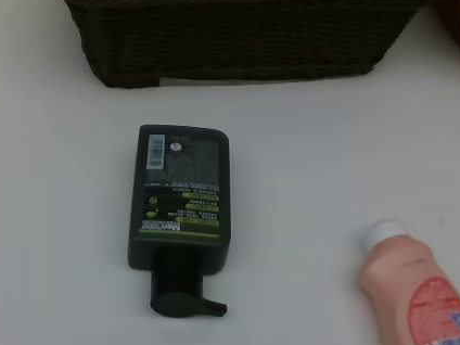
Query: How wide do my fingers need to spread to hold the pump bottle at 180,202?
Result: I'd say 6.3 cm.
Query: How far does the dark basket lie from the point of view of this shot?
Result: Somewhere near 49.4 cm.
Query: What distance separates the pink bottle at 419,307 from the camera?
Result: I'd estimate 38.8 cm.
Query: What's the distance from my viewpoint to the pump bottle at 180,202?
Result: Roughly 41.9 cm.
